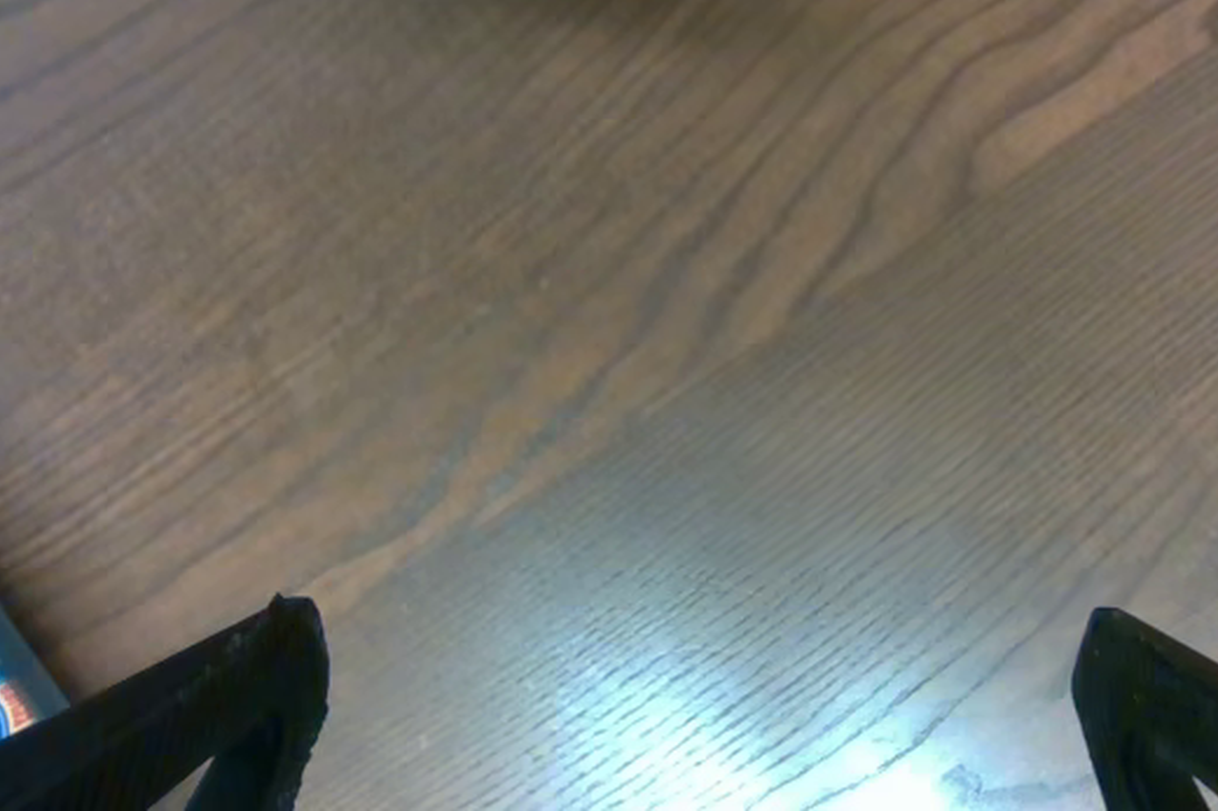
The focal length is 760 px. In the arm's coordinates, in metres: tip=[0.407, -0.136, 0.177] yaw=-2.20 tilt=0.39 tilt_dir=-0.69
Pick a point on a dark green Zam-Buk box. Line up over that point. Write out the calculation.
Dark green Zam-Buk box: pixel (12, 697)
Where the gripper would land: (688, 462)
Gap right in the image ≈ -0.239 m
Gap up in the image ≈ -0.083 m
Image right, in the arm's axes = (cos(yaw), sin(yaw)) = (cos(-2.20), sin(-2.20)) = (-0.589, -0.808)
Image up, in the arm's axes = (-sin(yaw), cos(yaw)) = (0.808, -0.589)
Move = gap right × image right + gap up × image up = -0.239 × (-0.589, -0.808) + (-0.083) × (0.808, -0.589) = (0.074, 0.242) m
Goal = tip + move = (0.407, -0.136) + (0.074, 0.242) = (0.481, 0.106) m
Length of the move = √(0.074² + 0.242²) = 0.253 m
Lined up to begin with (within 0.02 m)? 0.253 ≥ 0.02, so no
